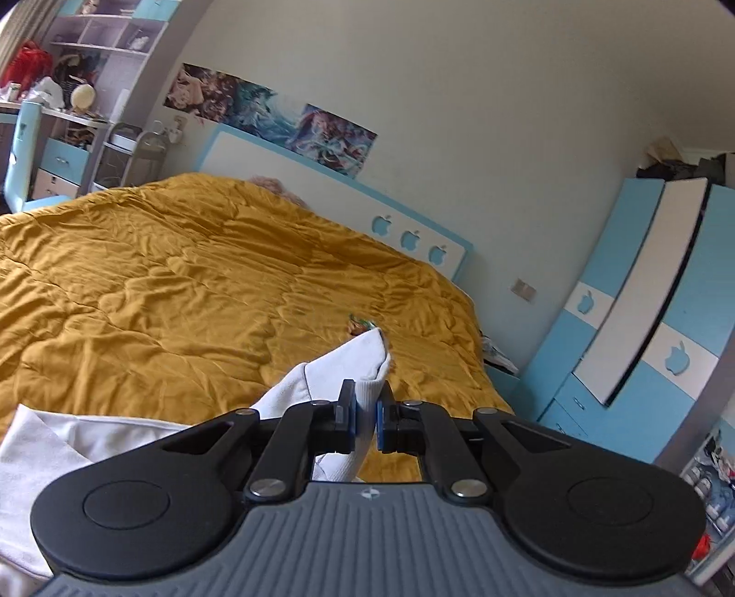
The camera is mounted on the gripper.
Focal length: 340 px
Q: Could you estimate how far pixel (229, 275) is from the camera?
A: 0.92 m.
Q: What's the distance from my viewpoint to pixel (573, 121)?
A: 1.65 m.
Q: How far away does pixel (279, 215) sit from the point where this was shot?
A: 1.36 m.
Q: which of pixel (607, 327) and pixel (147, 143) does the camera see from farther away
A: Pixel (607, 327).
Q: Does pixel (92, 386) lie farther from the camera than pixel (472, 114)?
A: No.
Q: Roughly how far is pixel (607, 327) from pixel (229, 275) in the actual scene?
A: 1.86 m.
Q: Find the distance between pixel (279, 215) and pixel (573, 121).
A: 1.86 m.
